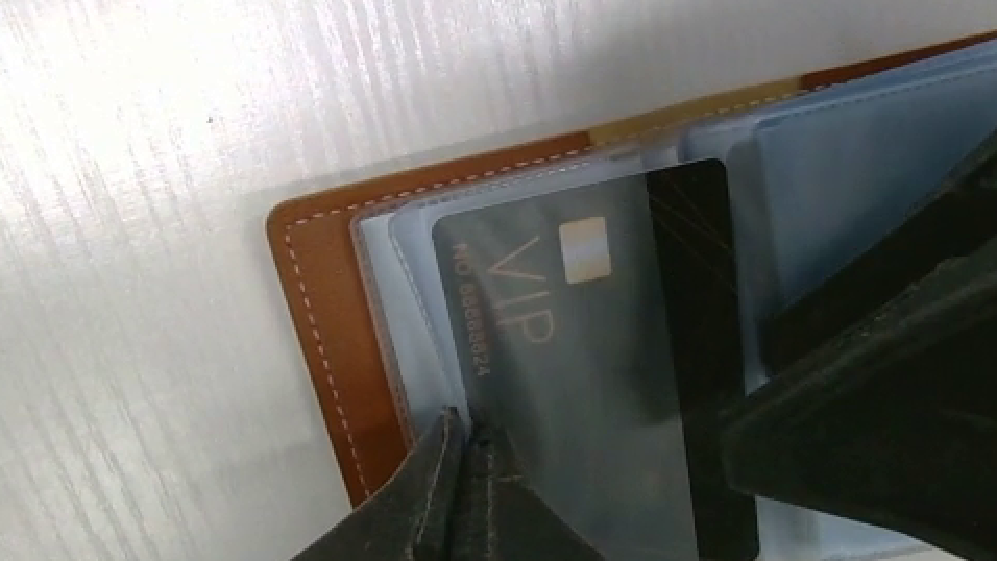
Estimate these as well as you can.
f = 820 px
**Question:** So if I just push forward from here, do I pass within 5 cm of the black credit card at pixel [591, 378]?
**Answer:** yes

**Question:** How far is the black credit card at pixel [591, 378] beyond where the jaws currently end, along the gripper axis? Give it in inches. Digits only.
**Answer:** 0.4

